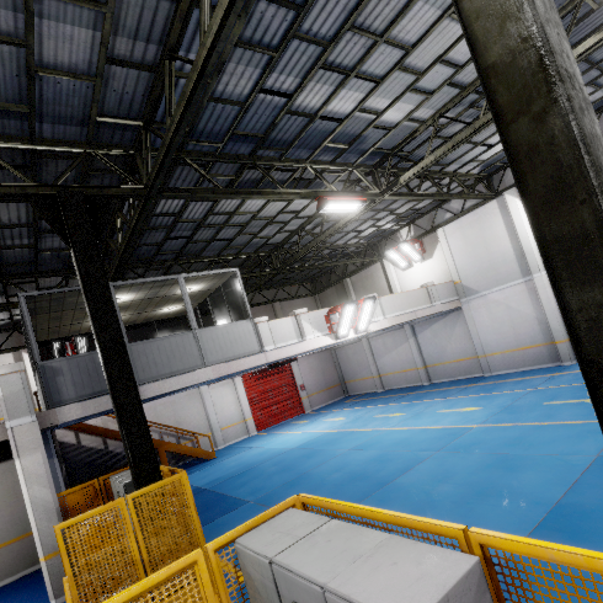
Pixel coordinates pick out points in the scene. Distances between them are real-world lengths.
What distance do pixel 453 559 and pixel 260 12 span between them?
7974 millimetres

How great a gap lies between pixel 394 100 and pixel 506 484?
9350mm

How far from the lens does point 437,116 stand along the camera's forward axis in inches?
446

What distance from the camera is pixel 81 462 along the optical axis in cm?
1972

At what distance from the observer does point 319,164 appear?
40.3ft

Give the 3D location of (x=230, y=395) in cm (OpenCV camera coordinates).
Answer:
(-432, 592, 2451)

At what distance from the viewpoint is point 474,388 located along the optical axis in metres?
17.3

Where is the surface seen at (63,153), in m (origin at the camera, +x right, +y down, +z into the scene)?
(-4.98, -3.09, 8.93)

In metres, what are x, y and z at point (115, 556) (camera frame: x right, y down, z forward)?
(-3.22, 4.46, 6.80)

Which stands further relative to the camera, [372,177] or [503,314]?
[503,314]

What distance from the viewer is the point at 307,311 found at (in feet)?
48.1

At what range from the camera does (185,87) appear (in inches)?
261

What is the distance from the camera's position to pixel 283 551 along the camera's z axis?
283 cm

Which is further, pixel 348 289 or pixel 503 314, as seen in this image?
pixel 348 289

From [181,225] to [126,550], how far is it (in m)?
10.1

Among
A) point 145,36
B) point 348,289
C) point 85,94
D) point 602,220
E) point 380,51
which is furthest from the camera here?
point 348,289

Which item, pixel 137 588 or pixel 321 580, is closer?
pixel 321 580

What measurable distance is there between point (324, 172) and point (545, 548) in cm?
1243

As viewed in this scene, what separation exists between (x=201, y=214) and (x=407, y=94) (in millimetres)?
7360

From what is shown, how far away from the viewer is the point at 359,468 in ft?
36.8

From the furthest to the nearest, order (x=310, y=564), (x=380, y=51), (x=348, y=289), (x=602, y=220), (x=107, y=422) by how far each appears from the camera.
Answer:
(x=348, y=289)
(x=107, y=422)
(x=380, y=51)
(x=310, y=564)
(x=602, y=220)

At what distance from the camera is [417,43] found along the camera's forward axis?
27.7 feet

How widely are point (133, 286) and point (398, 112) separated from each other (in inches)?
355
